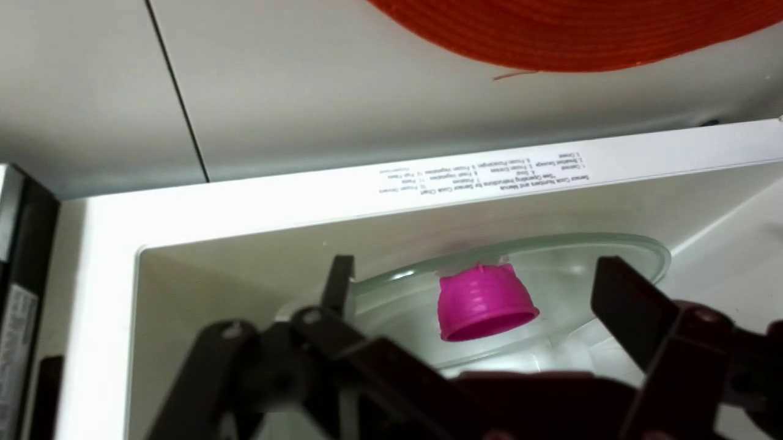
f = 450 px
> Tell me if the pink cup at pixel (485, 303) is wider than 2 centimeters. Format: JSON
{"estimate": true}
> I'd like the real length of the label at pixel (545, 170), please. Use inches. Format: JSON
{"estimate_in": 4.7}
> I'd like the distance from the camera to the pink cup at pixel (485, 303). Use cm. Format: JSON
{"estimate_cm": 24.9}
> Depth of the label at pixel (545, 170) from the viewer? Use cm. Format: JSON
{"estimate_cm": 25.3}
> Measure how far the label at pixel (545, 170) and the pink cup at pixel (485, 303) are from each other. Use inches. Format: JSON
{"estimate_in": 3.2}
